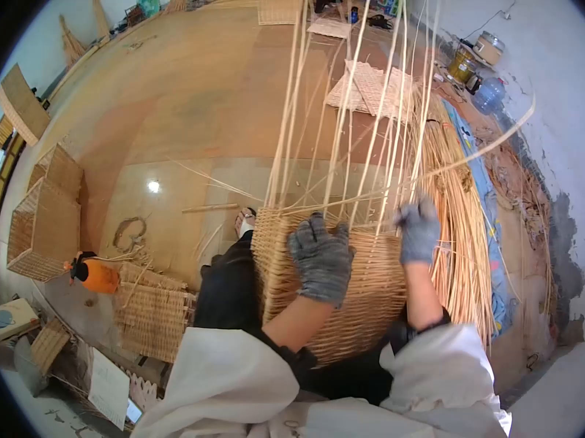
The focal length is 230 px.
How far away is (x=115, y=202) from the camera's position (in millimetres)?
805

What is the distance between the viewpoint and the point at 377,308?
41.9 centimetres

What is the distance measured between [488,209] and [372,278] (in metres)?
1.00

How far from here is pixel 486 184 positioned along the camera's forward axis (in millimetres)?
888

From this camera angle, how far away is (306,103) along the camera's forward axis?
0.64 meters

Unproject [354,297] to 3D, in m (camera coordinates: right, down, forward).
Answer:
(0.117, 0.150, 0.399)

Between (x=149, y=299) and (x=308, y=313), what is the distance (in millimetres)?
682

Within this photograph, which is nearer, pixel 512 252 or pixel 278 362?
pixel 278 362

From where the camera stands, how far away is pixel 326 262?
0.29 meters

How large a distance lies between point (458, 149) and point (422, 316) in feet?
3.74

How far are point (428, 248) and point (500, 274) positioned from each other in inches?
35.74

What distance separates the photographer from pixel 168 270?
0.76 meters

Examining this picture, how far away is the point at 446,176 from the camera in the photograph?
861mm

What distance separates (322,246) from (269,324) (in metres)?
0.13

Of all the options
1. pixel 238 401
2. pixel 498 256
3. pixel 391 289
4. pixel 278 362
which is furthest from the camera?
pixel 498 256

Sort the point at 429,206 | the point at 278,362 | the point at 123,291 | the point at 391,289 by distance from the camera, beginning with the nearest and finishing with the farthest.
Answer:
the point at 278,362, the point at 429,206, the point at 391,289, the point at 123,291

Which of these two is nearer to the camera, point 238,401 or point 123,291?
point 238,401

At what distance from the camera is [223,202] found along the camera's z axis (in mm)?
893

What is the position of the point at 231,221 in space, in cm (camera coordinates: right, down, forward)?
(-23.5, 0.8, 84.8)

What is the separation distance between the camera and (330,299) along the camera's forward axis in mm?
286

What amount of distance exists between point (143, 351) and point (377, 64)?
2.02 m

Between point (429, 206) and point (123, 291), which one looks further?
point (123, 291)

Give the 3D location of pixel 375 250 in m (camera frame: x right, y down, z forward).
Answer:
(0.154, 0.059, 0.395)
